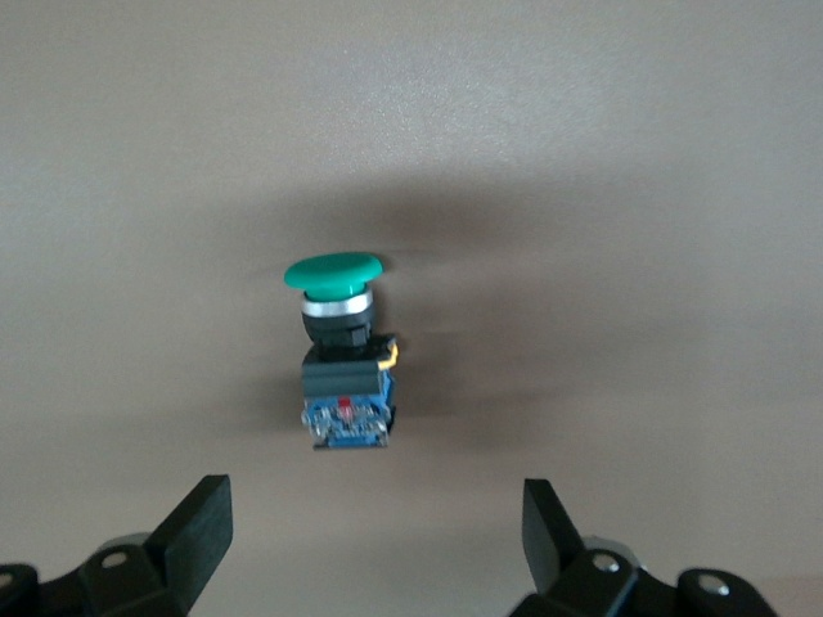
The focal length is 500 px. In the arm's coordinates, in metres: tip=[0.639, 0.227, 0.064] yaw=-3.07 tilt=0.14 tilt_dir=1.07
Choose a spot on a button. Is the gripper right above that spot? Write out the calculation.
Button: at (338, 351)
Spot straight below the gripper: (400, 408)
Gap right in the picture ≈ -0.024 m
Gap up in the picture ≈ 0.033 m
Picture right, in the arm's axes = (cos(yaw), sin(yaw)) = (cos(-3.07), sin(-3.07)) = (-0.997, -0.072)
Picture up, in the arm's axes = (-sin(yaw), cos(yaw)) = (0.072, -0.997)
Move = gap right × picture right + gap up × picture up = -0.024 × (-0.997, -0.072) + 0.033 × (0.072, -0.997) = (0.026, -0.031) m
Goal = tip + move = (0.639, 0.227) + (0.026, -0.031) = (0.665, 0.196) m
Distance to move = √(0.026² + (-0.031)²) = 0.040 m
Lined up (within 0.02 m)? 0.040 ≥ 0.02, so no
